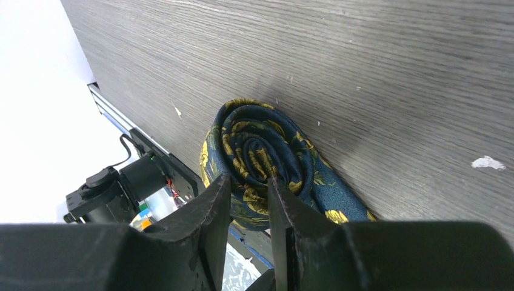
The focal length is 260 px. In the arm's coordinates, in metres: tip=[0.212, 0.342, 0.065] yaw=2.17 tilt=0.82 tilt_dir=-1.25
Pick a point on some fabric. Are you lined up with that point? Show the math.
Fabric: at (257, 147)
Where the gripper would land, going straight down: (252, 178)
Gap right in the picture: about -0.015 m
Gap up in the picture: about 0.003 m
Picture right, in the arm's axes = (cos(yaw), sin(yaw)) = (cos(2.17), sin(2.17)) = (-0.564, 0.826)
Picture up, in the arm's axes = (-sin(yaw), cos(yaw)) = (-0.826, -0.564)
Move = gap right * picture right + gap up * picture up = -0.015 * (-0.564, 0.826) + 0.003 * (-0.826, -0.564) = (0.006, -0.014) m
New position = tip + move = (0.212, 0.342) + (0.006, -0.014) = (0.218, 0.328) m
Distance to move = sqrt(0.006^2 + (-0.014)^2) = 0.015 m
Lined up (within 0.02 m)? 0.015 < 0.02, so yes
